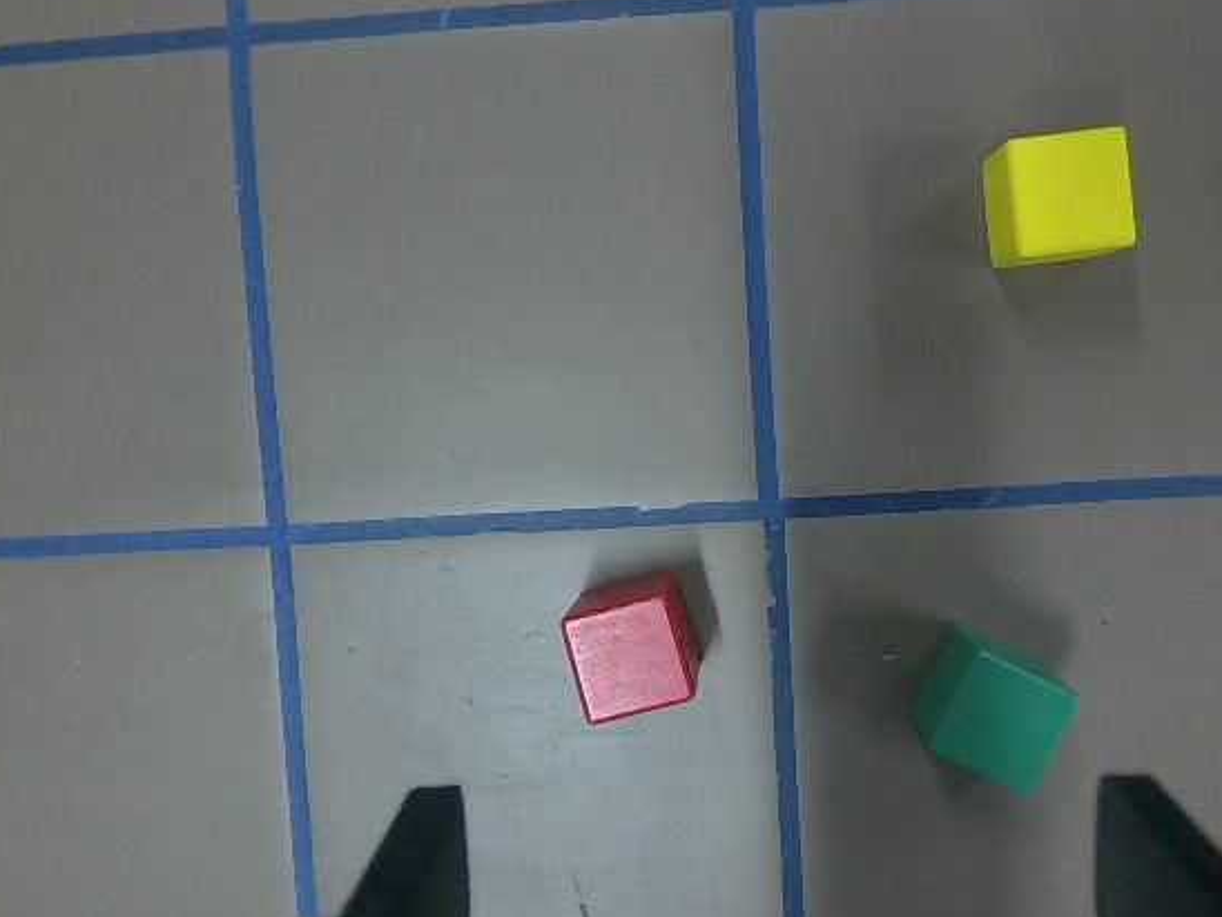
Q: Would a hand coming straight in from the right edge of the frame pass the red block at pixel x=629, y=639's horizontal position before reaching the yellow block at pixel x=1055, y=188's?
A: no
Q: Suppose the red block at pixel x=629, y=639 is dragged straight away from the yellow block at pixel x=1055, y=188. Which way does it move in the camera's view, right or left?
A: left
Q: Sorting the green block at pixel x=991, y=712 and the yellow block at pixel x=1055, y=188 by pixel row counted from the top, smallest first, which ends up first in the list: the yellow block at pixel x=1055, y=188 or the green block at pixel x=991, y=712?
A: the yellow block
